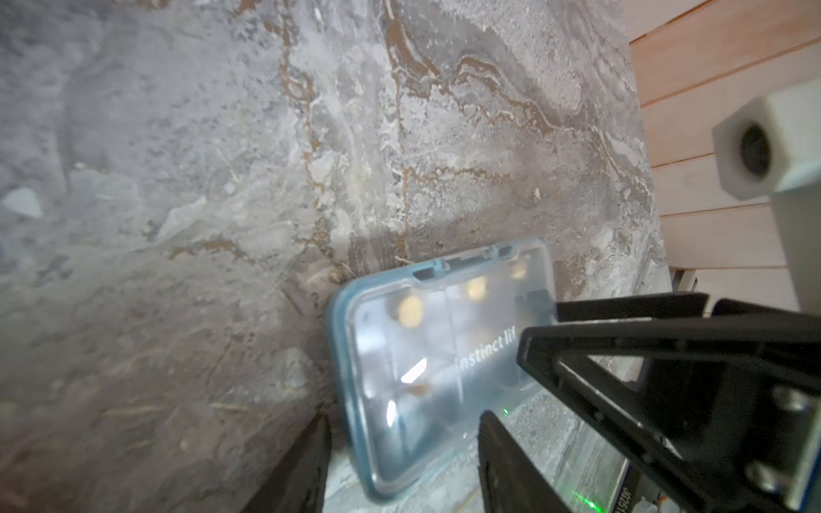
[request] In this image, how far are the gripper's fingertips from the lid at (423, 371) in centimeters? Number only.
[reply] 2.0
